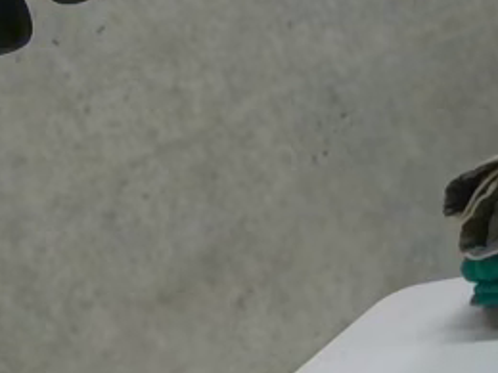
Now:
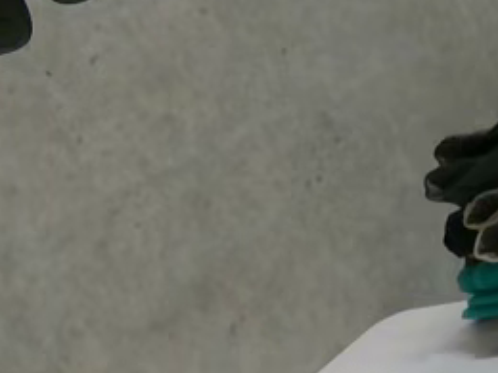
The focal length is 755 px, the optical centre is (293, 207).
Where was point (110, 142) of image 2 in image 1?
[117, 113]
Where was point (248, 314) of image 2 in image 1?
[255, 287]
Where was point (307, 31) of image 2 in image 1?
[313, 5]
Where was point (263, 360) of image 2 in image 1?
[270, 333]
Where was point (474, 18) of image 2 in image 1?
out of view
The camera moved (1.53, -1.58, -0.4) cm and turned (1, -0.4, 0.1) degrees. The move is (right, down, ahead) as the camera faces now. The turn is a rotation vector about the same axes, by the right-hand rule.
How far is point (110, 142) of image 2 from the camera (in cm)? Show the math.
In image 1: (117, 113)
Lens distortion: small
Corrected for the turn = (117, 113) rotated by (-1, 0.4, -0.1) degrees = (123, 127)
Shift in y = 127 - 142 = -15 px
Pixels from centre = 127 - 207 = -80 px
Depth = (focal length * move down - pixels from centre * move ahead) / shift = (755 * (-1.58) - (-80) * (-0.4)) / (-15) = (-1192.9 - 32) / (-15) = -1224.9 / (-15) = 81.7 cm
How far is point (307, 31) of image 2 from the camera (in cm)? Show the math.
In image 1: (313, 5)
Lens distortion: small
Corrected for the turn = (313, 5) rotated by (-1, 0.4, -0.1) degrees = (318, 19)
Shift in y = 19 - 31 = -12 px
Pixels from centre = 19 - 207 = -188 px
Depth = (focal length * move down - pixels from centre * move ahead) / shift = (755 * (-1.58) - (-188) * (-0.4)) / (-12) = (-1192.9 - 75.2) / (-12) = -1268.1 / (-12) = 105.7 cm
